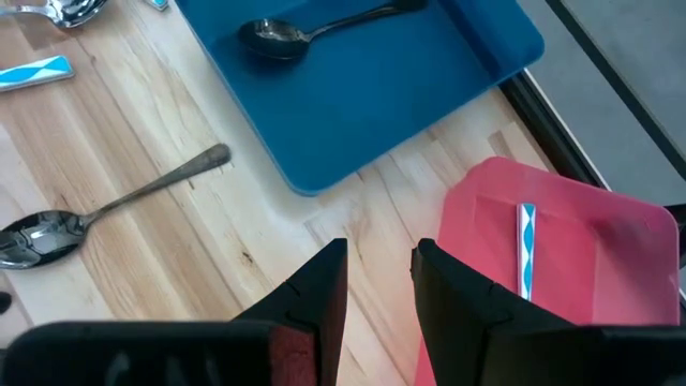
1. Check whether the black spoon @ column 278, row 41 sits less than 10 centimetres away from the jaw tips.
no
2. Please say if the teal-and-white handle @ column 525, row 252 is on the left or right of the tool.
right
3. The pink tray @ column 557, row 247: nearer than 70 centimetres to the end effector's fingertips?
yes
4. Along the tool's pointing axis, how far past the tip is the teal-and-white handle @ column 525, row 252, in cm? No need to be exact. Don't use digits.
nineteen centimetres
